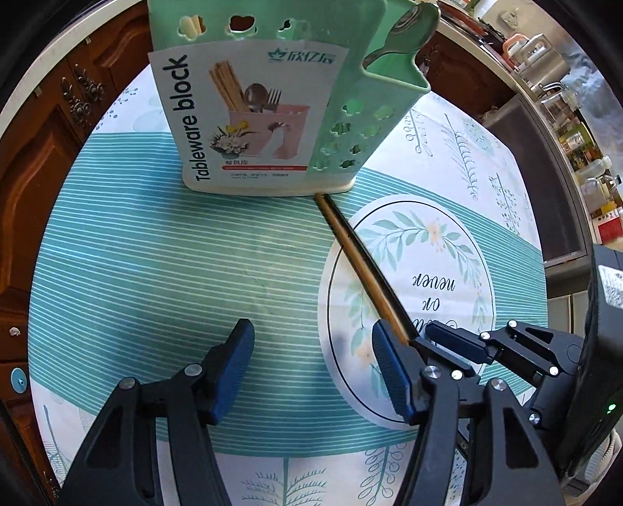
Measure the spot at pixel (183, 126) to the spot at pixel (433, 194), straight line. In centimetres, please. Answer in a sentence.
The estimated distance from the spot at pixel (433, 194) to the spot at pixel (183, 126) is 22.0cm.
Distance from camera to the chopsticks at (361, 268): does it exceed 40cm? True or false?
False.
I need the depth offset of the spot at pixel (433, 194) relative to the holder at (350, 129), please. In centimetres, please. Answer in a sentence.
Along the optical axis, the spot at pixel (433, 194) is offset behind the holder at (350, 129) by 10.4cm.
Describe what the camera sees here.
Black gripper fingers are over a round table with a teal-striped, leaf-patterned cover, near a pair of chopsticks and a green tableware box, with kitchen cabinets and a counter in the background.
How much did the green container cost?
Can't tell from the photo.
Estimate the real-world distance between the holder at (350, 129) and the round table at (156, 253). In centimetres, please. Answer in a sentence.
The vector from the holder at (350, 129) to the round table at (156, 253) has a length of 13.7cm.
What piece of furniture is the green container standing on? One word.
Table
